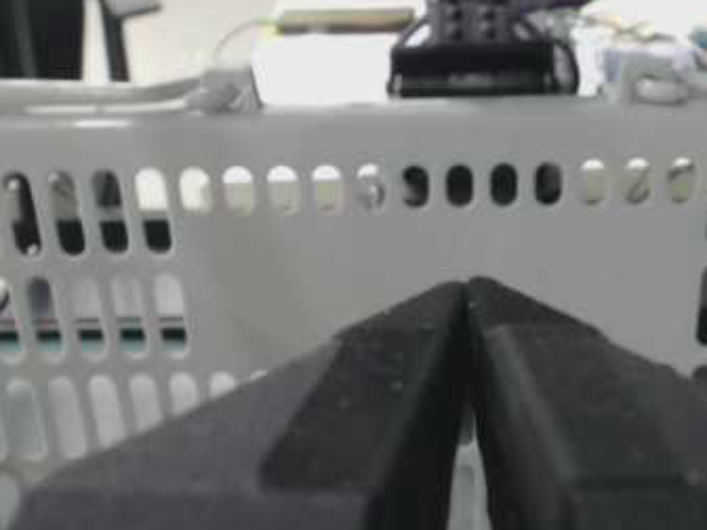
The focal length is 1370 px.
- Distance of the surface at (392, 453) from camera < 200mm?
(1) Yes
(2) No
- 1
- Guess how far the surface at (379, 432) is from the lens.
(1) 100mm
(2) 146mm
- 1
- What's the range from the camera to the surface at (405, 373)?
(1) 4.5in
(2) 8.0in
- 1
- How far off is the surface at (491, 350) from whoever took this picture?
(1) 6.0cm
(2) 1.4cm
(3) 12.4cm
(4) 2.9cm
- 3
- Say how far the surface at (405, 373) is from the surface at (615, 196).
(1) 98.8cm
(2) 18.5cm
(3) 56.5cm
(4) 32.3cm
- 4
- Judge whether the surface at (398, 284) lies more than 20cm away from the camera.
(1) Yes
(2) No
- 1
